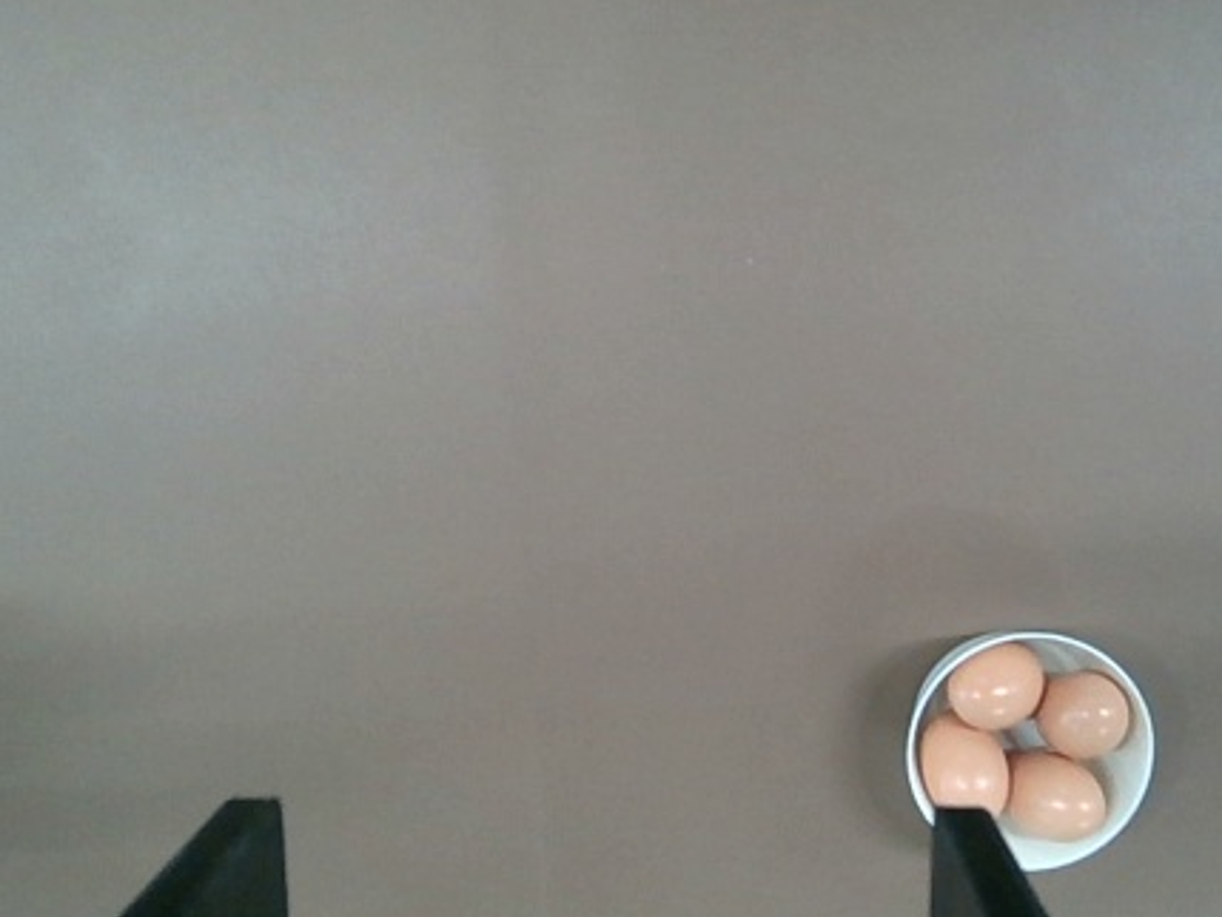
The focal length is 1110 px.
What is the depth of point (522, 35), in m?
0.546
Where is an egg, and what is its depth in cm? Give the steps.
Location: (998, 687)
Edges: (954, 712), (1041, 664)
Apparent size = √((1041 − 954)² + (712 − 664)²) = 99 px
Actual size ≈ 4.9 cm
Depth = focal length × actual size / apparent size = 1110 × 4.9 / 99 = 54.9 cm
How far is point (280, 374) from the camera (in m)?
0.563
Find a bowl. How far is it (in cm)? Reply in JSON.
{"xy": [1123, 773], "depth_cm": 53.3}
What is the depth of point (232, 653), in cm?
57.7
